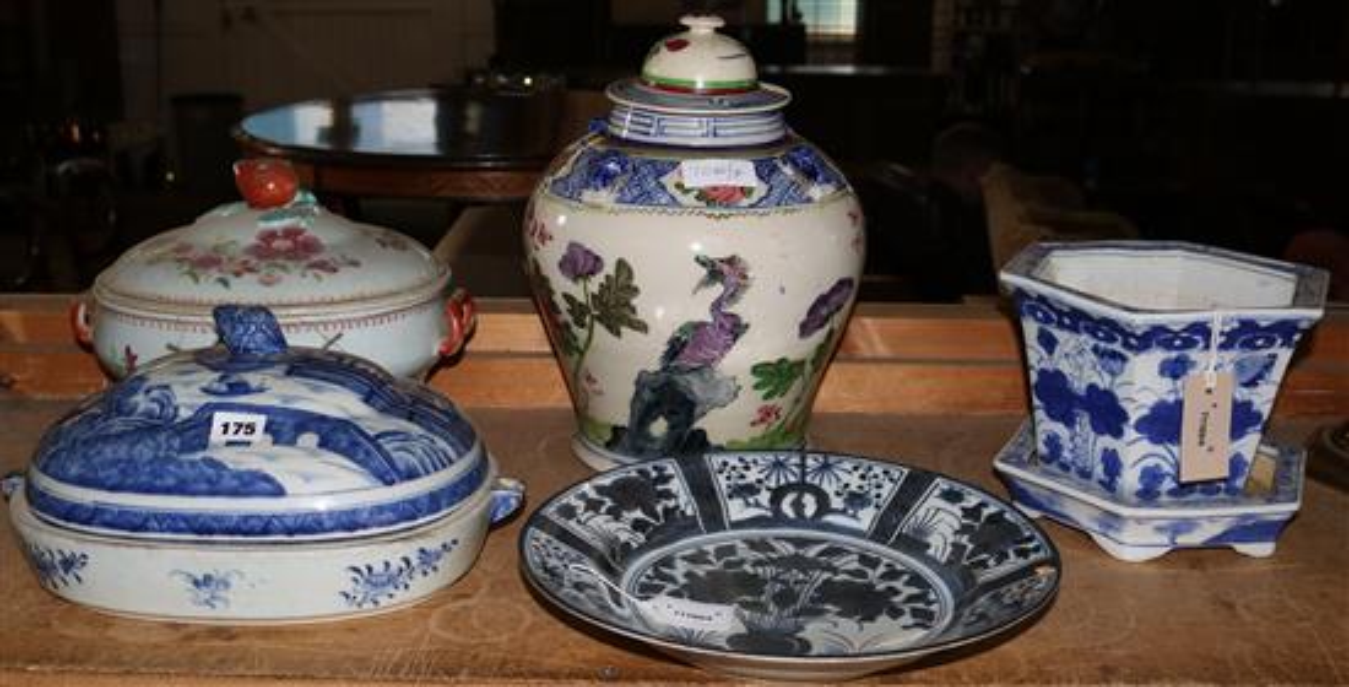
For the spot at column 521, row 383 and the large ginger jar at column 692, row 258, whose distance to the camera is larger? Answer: Farther: the spot at column 521, row 383
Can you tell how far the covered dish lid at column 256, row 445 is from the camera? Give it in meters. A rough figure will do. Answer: It's 1.75m away.
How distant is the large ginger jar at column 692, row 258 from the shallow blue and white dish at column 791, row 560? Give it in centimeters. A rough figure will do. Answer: 26cm or so.
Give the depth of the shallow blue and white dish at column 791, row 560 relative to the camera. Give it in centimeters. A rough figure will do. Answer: I'd estimate 191cm.
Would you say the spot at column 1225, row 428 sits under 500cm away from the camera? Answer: yep
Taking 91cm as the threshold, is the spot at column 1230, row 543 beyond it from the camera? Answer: yep
